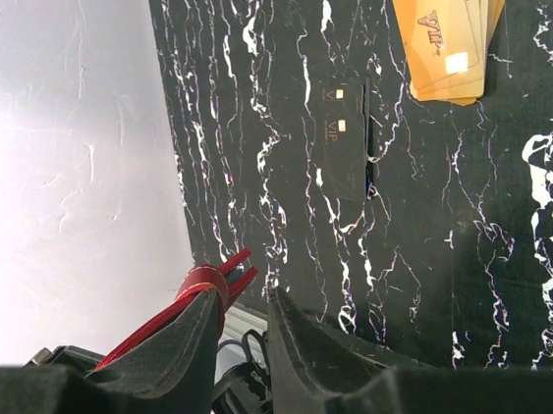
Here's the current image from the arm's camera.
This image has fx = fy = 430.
the black VIP credit card at (340, 108) actual length: 0.119 m.
camera-to-black VIP credit card at (340, 108) distance: 0.421 m.
